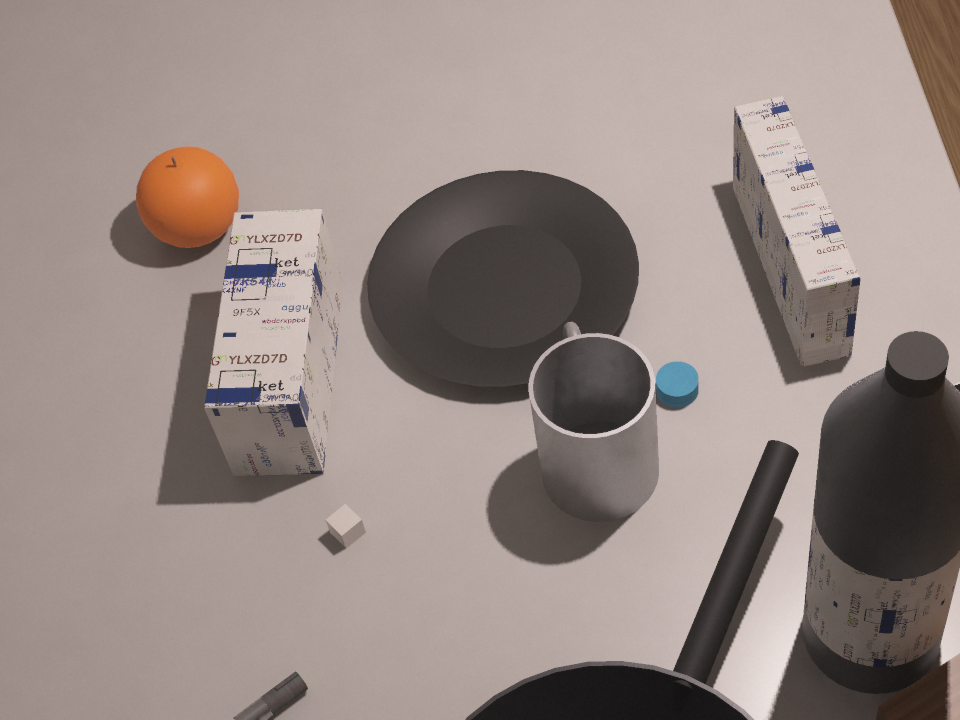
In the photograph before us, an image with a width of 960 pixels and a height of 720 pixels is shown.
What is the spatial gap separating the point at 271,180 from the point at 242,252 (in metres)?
0.17

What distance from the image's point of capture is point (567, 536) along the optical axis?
1179 mm

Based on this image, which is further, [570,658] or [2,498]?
[2,498]

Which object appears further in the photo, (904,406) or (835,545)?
(835,545)

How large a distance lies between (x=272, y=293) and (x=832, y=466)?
1.502 feet

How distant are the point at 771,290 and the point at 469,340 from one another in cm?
22.8

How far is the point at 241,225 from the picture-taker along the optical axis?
4.112 ft

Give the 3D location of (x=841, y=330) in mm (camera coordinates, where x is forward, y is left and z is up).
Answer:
(1209, -254, 21)

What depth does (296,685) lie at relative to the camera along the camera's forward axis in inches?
44.21

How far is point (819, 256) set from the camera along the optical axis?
3.859 ft

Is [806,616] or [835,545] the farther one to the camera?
[806,616]

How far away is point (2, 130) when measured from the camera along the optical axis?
57.65 inches

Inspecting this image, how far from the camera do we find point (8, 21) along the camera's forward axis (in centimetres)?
154.3

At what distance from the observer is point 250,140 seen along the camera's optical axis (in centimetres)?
142.6

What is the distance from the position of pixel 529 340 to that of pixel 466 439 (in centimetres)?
9.4

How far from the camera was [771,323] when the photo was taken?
126.2 cm

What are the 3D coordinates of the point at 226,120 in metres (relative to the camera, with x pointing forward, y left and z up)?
(1.442, 0.213, 0.201)
